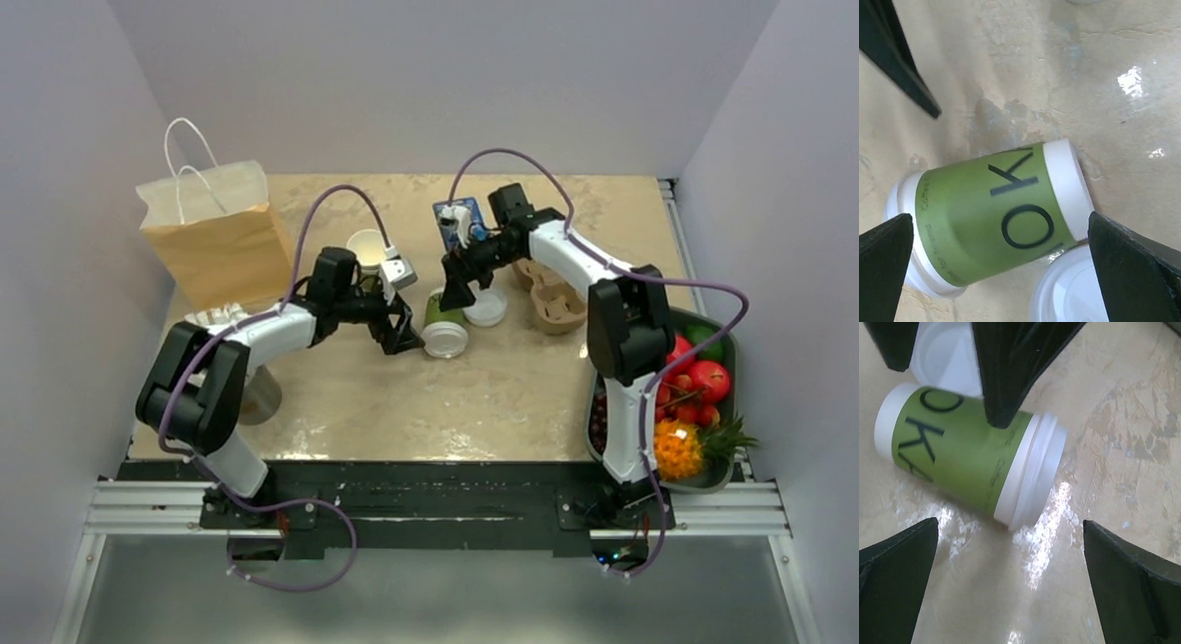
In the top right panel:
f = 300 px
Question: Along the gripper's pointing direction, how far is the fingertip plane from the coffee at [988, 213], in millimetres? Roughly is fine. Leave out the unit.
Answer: 12

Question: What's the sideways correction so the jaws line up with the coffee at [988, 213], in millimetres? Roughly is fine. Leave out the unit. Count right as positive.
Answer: -6

